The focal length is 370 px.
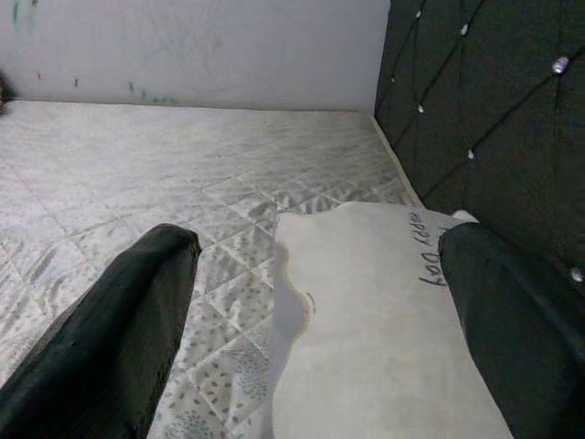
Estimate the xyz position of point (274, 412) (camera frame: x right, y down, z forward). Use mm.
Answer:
(-17, 191, 364)

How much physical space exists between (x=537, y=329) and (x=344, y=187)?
0.817m

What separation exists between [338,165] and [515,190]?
498 millimetres

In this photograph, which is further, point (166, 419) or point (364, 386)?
point (166, 419)

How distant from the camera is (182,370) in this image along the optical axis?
1.616 feet

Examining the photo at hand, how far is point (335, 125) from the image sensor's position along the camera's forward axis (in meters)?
1.164

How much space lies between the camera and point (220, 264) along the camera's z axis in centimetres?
65.7

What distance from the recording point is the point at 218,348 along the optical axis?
0.522 m

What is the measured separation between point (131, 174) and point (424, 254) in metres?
0.728

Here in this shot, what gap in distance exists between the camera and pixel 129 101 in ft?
4.285

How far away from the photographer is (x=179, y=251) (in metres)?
0.086

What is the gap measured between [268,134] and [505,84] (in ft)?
2.267

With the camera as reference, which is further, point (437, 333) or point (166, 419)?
point (166, 419)

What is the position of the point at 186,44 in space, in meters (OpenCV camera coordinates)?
(-0.342, -0.553, 1.198)

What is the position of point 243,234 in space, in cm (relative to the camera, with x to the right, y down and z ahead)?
(-9.5, 3.5, 72.5)

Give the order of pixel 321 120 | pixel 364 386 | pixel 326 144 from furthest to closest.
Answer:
1. pixel 321 120
2. pixel 326 144
3. pixel 364 386

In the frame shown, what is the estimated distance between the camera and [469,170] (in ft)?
2.052

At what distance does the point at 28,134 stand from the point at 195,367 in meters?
0.951

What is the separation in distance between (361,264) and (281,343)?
0.416 ft

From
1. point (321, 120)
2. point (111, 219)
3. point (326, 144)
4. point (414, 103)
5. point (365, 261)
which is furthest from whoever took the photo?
point (321, 120)

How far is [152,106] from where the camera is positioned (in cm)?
128.1

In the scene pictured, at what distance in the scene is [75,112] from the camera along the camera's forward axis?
3.987ft

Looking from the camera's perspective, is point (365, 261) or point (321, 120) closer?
point (365, 261)
